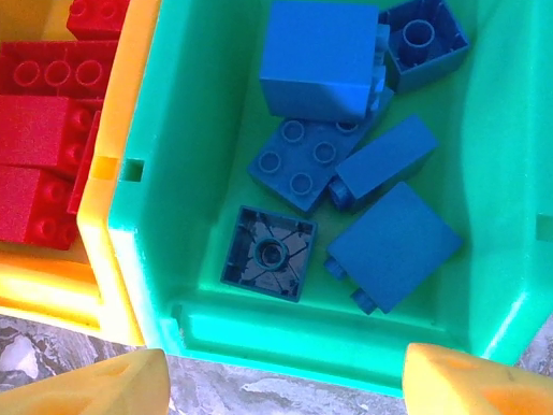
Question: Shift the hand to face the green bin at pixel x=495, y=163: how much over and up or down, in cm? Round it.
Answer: right 6 centimeters, up 3 centimeters

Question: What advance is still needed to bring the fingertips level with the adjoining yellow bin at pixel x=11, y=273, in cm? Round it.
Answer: 6 centimeters

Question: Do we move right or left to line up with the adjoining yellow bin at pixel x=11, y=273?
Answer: left

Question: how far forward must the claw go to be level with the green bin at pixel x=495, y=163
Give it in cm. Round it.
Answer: 5 centimeters

